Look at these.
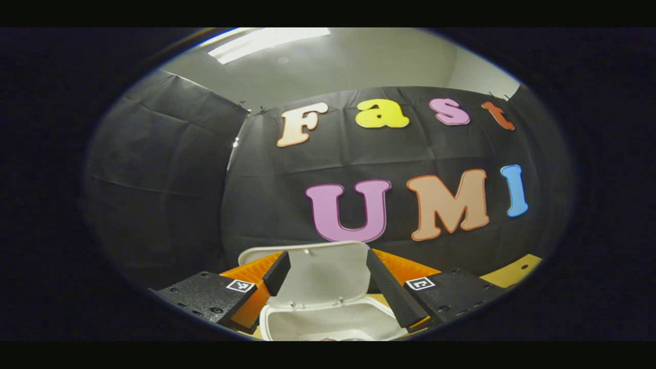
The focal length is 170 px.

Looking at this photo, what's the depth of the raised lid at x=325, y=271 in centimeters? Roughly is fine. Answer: 20 centimetres
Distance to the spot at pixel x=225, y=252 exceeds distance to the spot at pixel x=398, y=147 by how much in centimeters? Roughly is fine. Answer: 9 centimetres
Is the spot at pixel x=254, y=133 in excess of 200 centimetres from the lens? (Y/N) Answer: N
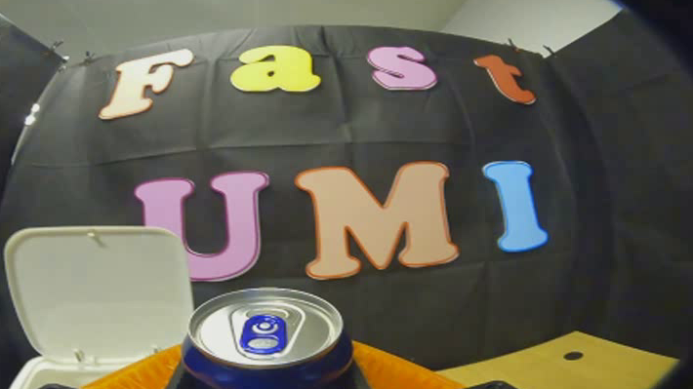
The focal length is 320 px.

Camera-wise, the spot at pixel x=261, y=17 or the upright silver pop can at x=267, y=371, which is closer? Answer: The upright silver pop can at x=267, y=371
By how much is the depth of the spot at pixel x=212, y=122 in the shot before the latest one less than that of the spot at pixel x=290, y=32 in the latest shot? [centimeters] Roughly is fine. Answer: 18 centimetres
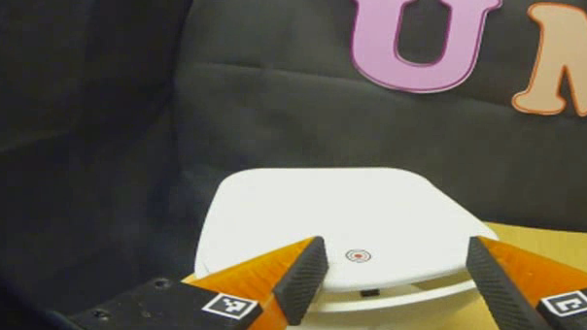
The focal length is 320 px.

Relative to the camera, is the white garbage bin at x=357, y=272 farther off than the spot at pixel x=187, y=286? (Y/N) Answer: Y
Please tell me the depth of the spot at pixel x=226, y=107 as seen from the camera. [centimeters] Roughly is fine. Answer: 82 centimetres
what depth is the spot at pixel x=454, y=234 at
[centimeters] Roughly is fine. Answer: 20 centimetres
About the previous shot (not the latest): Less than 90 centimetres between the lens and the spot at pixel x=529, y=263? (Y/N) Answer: Y
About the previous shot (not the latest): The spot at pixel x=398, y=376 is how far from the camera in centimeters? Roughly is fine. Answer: 10 centimetres
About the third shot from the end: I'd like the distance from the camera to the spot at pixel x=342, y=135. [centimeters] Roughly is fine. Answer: 63 centimetres
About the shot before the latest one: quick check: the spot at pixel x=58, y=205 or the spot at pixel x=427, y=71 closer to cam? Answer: The spot at pixel x=58, y=205
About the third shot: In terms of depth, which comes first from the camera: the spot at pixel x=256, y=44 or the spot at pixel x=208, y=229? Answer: The spot at pixel x=208, y=229
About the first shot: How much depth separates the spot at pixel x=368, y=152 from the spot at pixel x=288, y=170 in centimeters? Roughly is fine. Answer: 10 centimetres
